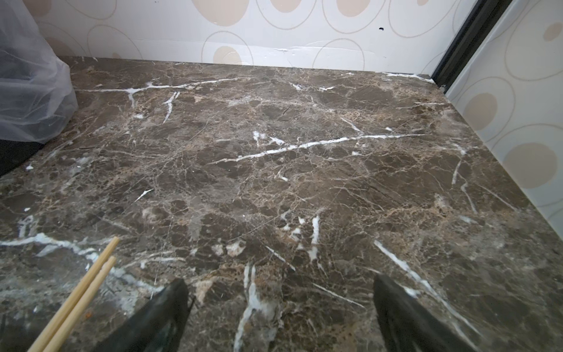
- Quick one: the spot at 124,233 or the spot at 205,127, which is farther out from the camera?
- It would be the spot at 205,127.
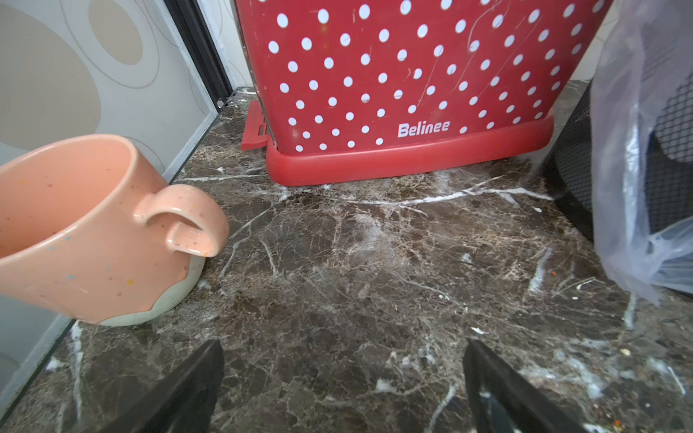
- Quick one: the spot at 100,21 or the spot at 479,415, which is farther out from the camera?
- It would be the spot at 100,21.
